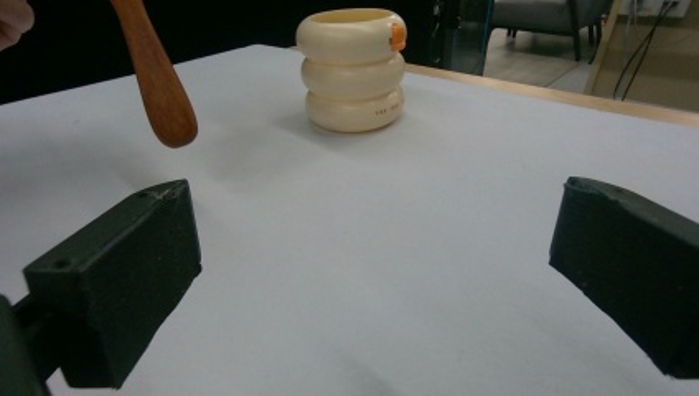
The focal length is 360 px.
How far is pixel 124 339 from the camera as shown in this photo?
2.53 inches

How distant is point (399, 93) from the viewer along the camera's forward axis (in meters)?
0.36

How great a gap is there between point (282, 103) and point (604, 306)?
0.41 m

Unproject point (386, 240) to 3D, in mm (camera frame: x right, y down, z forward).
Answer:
(24, 26, 227)

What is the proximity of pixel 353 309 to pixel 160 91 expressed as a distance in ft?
0.59

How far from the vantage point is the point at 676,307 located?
0.07m

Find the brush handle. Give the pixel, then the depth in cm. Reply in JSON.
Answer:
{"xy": [155, 75], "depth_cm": 22.5}

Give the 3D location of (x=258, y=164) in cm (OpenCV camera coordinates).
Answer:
(-8.0, -3.1, 31.7)

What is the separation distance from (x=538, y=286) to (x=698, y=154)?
223mm

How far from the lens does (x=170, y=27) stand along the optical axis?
77.0cm

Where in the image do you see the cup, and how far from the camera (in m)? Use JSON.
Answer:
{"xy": [355, 68], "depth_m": 0.319}

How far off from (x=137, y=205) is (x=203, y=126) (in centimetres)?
34.7

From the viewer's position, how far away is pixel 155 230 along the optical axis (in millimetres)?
75

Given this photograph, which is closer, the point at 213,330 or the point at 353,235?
the point at 213,330

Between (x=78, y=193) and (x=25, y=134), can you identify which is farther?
(x=25, y=134)

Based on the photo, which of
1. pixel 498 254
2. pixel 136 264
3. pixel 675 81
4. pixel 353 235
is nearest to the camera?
pixel 136 264

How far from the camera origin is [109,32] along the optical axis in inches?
27.57

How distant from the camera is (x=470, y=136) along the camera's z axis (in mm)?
338

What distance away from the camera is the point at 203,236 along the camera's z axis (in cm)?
23.9
